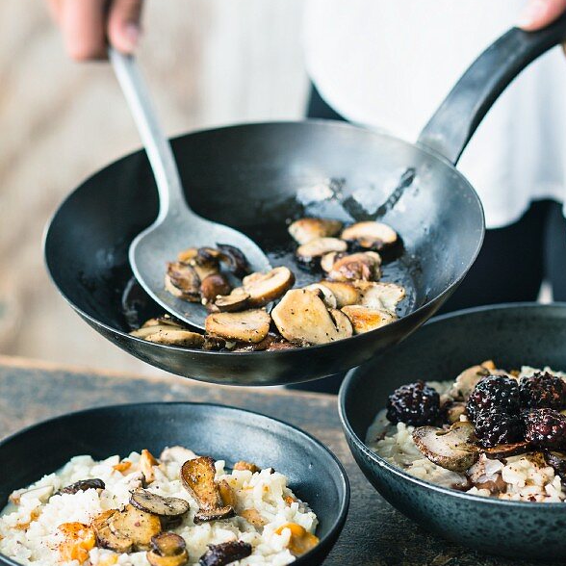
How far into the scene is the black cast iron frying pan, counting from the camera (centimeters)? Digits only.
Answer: 110.4
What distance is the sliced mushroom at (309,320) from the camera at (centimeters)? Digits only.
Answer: 96.1
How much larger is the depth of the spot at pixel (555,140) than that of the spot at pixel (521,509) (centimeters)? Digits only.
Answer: 35.8
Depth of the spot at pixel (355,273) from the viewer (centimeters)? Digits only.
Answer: 101.5
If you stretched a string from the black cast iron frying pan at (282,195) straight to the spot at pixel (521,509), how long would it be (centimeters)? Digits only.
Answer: 28.3
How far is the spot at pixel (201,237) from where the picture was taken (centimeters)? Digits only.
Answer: 107.0
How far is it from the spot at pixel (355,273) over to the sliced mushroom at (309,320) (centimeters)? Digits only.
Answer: 6.6
